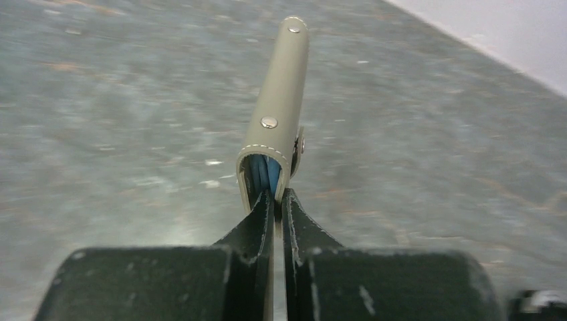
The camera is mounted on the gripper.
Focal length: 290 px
[request] More than 32 cm between the camera and point <291, 59>? Answer yes or no.
[reply] No
[request] how far away is point <21, 102> from point <221, 19>
In cm, please.
[reply] About 26.3 cm
[request] Quick one: point <21, 102> or point <476, 45>, which is farther out from the camera?
[reply] Point <476, 45>
[request] what depth is point <55, 77> at
In cm, please.
[reply] About 34.8 cm
